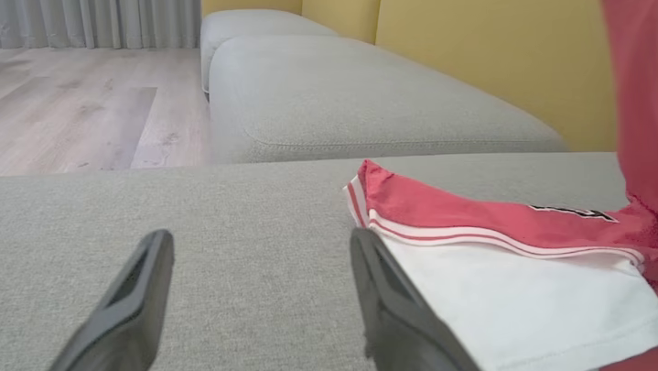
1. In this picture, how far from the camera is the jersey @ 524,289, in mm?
253 millimeters
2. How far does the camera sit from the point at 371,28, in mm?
1731 millimeters
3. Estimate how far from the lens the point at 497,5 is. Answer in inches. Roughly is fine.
41 inches
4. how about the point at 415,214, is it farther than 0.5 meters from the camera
No
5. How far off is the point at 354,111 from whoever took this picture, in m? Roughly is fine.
0.73 meters
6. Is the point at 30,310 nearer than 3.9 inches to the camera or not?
No
